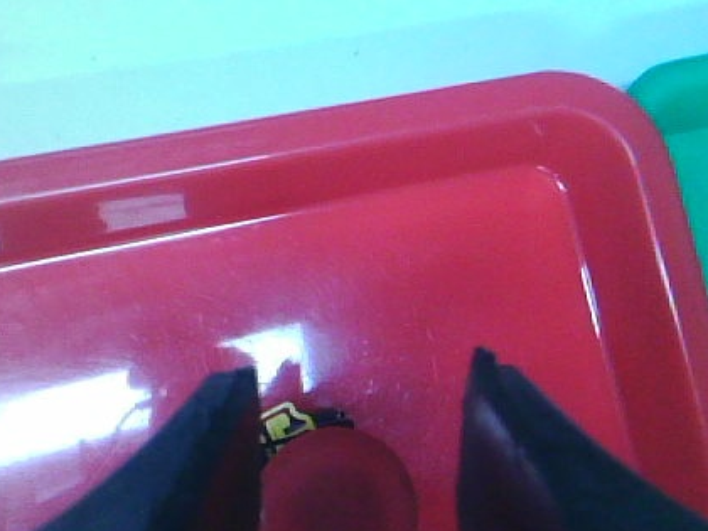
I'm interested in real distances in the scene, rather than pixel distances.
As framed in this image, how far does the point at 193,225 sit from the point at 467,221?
0.091 m

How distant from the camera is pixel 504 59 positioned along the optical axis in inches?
11.44

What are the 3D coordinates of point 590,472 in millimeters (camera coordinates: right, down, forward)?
(25, 22, 90)

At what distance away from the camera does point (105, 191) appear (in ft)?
0.774

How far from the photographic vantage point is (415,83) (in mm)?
285

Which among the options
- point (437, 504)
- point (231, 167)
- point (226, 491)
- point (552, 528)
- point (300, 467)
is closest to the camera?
point (552, 528)

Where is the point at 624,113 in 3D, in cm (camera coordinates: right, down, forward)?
(8.5, -4.8, 25.8)

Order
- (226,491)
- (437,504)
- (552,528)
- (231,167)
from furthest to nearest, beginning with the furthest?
(437,504), (231,167), (226,491), (552,528)

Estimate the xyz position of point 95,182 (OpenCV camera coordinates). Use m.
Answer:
(-0.073, -0.023, 0.234)

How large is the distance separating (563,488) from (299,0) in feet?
0.754

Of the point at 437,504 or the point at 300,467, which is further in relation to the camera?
the point at 437,504

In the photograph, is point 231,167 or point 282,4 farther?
point 282,4

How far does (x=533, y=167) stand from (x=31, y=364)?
173mm

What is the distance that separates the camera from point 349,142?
0.813 ft

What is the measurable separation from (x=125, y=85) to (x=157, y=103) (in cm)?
1.2

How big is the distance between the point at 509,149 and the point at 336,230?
0.063 metres

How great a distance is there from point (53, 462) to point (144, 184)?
8.7 centimetres

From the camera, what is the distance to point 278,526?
186 millimetres

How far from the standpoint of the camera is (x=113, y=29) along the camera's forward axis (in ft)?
0.885

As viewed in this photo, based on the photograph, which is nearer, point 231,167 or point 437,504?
point 231,167

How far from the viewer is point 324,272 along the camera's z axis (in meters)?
0.269

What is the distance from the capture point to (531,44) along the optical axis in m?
0.293

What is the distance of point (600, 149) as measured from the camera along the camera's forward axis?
10.27 inches
